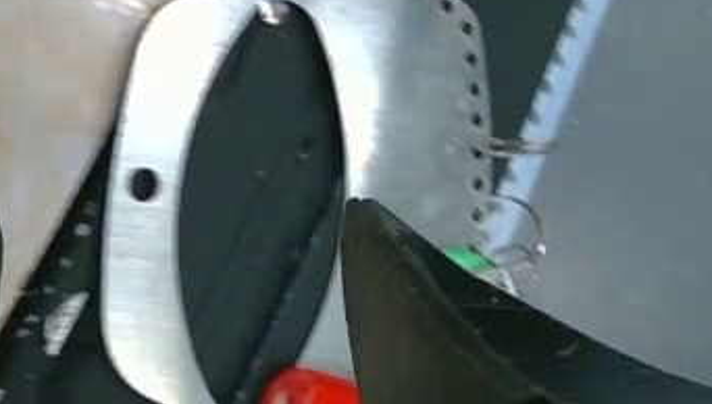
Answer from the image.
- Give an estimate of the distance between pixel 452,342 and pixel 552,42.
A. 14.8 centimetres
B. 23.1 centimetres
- B. 23.1 centimetres
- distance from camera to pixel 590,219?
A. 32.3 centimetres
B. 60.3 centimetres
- A. 32.3 centimetres
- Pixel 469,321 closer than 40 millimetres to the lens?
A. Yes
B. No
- B. No
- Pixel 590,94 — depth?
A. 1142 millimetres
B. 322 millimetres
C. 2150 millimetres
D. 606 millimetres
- B. 322 millimetres
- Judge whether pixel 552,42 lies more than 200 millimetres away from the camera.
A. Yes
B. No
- A. Yes
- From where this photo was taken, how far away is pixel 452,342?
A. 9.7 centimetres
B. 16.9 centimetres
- A. 9.7 centimetres
